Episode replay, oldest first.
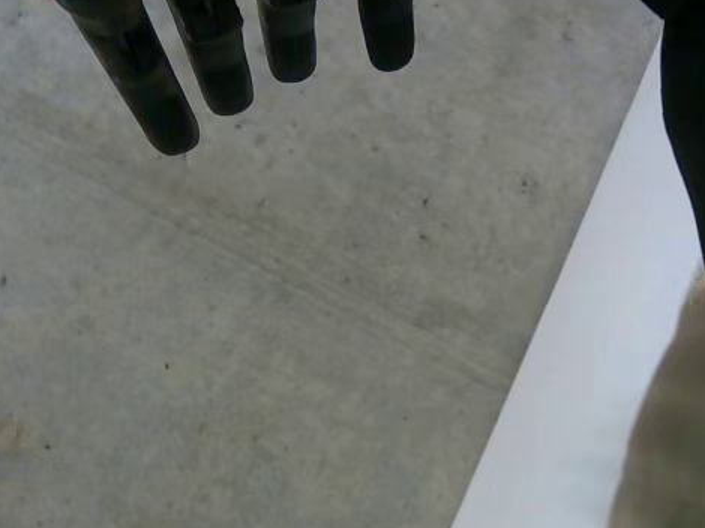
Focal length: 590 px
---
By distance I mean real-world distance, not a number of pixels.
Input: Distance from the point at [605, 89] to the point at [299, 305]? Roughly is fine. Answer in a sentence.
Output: Going straight from the point at [299, 305] to the point at [605, 89] covers 45 cm.
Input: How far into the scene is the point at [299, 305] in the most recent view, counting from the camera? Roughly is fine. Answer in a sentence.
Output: The range from the camera to the point at [299, 305] in the most recent view is 60 cm.
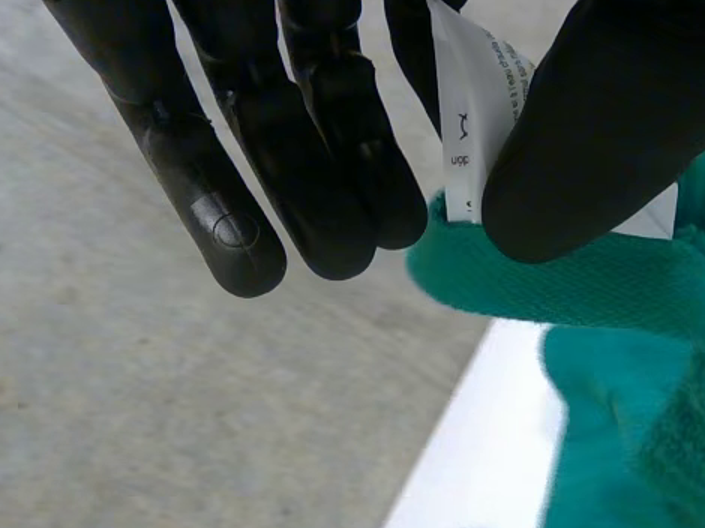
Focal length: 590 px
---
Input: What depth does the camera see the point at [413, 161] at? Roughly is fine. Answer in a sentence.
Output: Seen from the camera, the point at [413, 161] lies at a depth of 73 cm.
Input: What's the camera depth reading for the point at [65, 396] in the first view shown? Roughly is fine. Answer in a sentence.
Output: The picture puts the point at [65, 396] in the first view shown at a depth of 56 cm.
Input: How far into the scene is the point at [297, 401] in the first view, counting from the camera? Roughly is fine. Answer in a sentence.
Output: The depth of the point at [297, 401] in the first view is 58 cm.
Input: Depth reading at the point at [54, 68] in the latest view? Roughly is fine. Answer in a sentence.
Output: The camera is separated from the point at [54, 68] in the latest view by 67 cm.
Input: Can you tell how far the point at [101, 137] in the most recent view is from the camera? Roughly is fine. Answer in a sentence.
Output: Along the camera's viewing axis, the point at [101, 137] in the most recent view is 67 cm out.
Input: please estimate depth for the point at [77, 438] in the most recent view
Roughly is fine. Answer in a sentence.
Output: The point at [77, 438] in the most recent view sits 59 cm from the camera.
